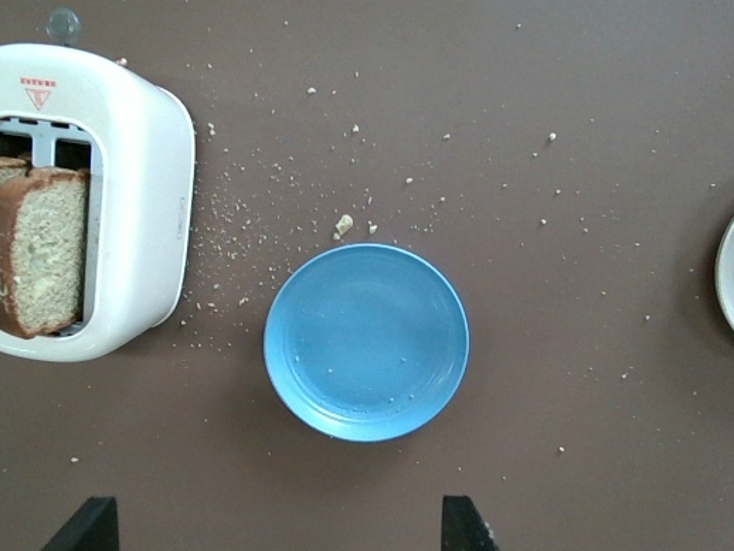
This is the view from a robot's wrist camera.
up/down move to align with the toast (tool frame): up: 8 centimetres
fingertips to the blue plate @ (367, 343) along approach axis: 39 centimetres
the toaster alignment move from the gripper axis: left: 12 centimetres; up: 11 centimetres
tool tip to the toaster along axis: 24 centimetres
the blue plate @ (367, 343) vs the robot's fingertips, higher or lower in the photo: higher
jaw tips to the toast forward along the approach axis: 16 centimetres
